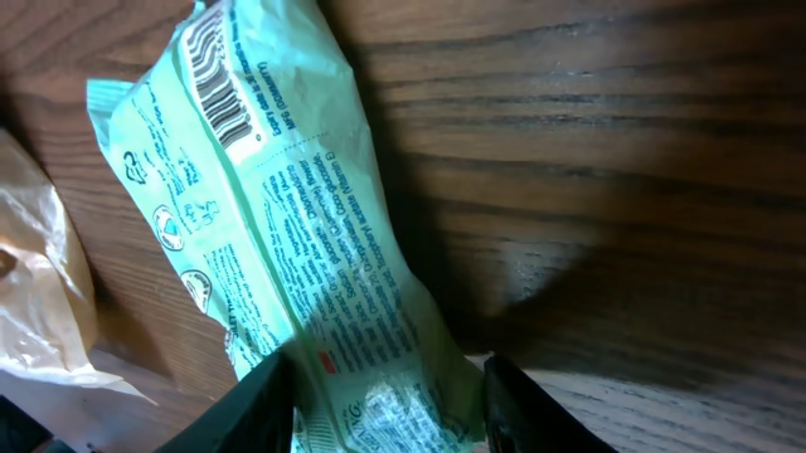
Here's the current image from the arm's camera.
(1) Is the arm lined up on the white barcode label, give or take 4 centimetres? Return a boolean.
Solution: false
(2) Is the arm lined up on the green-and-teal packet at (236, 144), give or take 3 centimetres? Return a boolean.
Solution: false
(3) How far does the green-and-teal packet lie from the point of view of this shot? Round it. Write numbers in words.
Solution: seven centimetres
